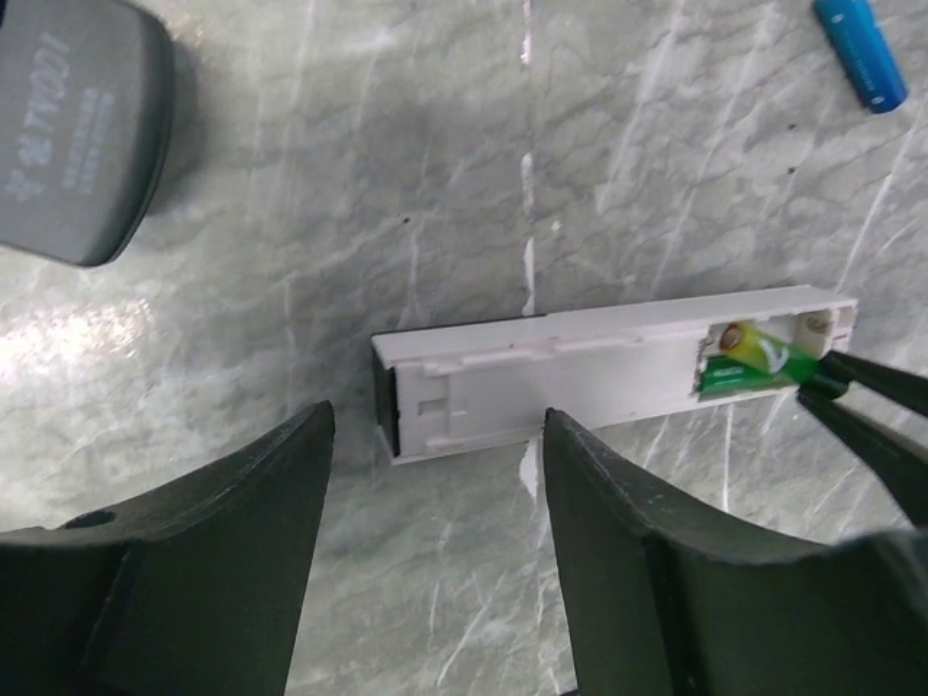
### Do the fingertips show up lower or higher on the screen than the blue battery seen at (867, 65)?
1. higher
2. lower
2

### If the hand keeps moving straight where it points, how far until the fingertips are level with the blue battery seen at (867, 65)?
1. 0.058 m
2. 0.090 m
2

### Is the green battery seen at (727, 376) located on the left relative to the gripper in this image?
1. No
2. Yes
1

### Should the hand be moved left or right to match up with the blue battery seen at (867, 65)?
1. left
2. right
2

